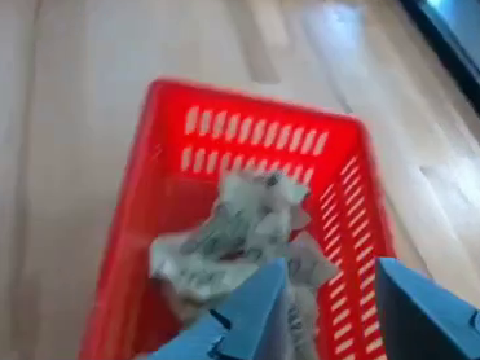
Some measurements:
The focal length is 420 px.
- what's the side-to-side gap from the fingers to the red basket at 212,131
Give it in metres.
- 0.06 metres to the left
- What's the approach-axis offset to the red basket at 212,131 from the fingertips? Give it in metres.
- 0.13 metres
